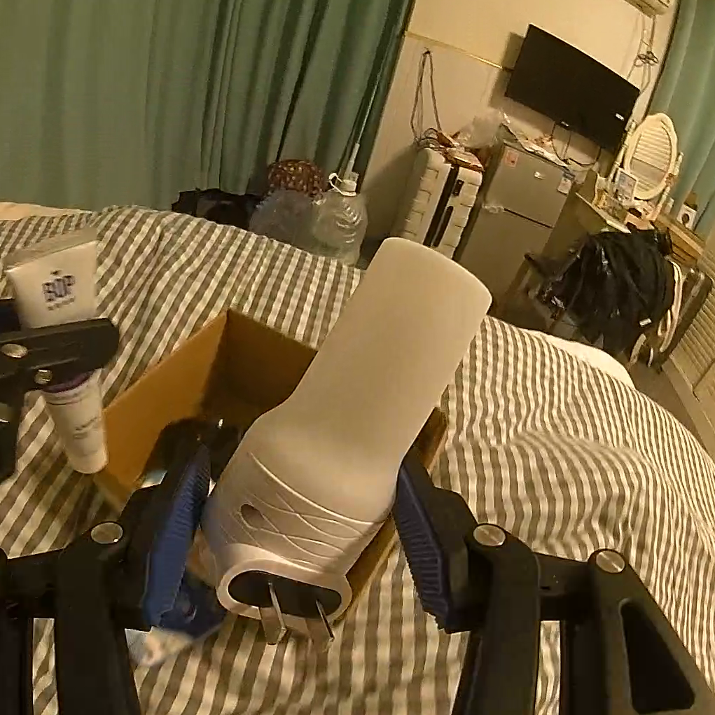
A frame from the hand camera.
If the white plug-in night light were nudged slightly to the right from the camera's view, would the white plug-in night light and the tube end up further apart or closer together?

further apart

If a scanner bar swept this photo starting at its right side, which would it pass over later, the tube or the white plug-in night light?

the tube

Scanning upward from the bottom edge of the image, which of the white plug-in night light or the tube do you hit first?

the white plug-in night light

